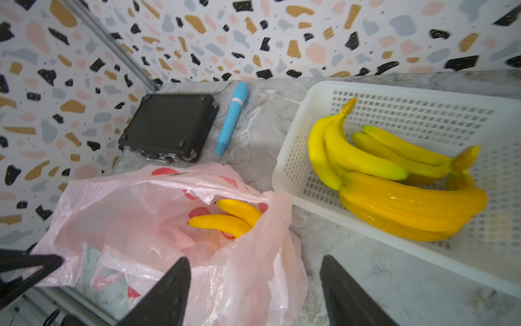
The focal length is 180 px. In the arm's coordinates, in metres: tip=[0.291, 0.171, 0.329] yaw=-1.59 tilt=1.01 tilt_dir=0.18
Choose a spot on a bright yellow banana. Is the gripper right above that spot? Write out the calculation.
Bright yellow banana: pixel (351, 157)
Where the gripper would land: (305, 272)
Gap right in the picture ≈ 0.105 m
Gap up in the picture ≈ 0.164 m
Picture right, in the arm's axes = (cos(yaw), sin(yaw)) = (cos(-1.59), sin(-1.59)) = (-0.019, -1.000)
Picture up, in the arm's axes = (-sin(yaw), cos(yaw)) = (1.000, -0.019)
Move = gap right × picture right + gap up × picture up = 0.105 × (-0.019, -1.000) + 0.164 × (1.000, -0.019) = (0.162, -0.108) m
New position = tip + move = (0.291, 0.171) + (0.162, -0.108) = (0.453, 0.063) m
Length of the move = √(0.162² + (-0.108)²) = 0.195 m
Lined up (within 0.02 m)? 0.195 ≥ 0.02, so no
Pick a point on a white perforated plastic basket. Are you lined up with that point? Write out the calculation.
White perforated plastic basket: pixel (445, 121)
Where the gripper would land: (305, 272)
Gap right in the picture ≈ 0.281 m
Gap up in the picture ≈ 0.224 m
Picture right, in the arm's axes = (cos(yaw), sin(yaw)) = (cos(-1.59), sin(-1.59)) = (-0.019, -1.000)
Picture up, in the arm's axes = (-sin(yaw), cos(yaw)) = (1.000, -0.019)
Move = gap right × picture right + gap up × picture up = 0.281 × (-0.019, -1.000) + 0.224 × (1.000, -0.019) = (0.219, -0.285) m
New position = tip + move = (0.291, 0.171) + (0.219, -0.285) = (0.510, -0.114) m
Length of the move = √(0.219² + (-0.285)²) = 0.359 m
Lined up (within 0.02 m)? 0.359 ≥ 0.02, so no
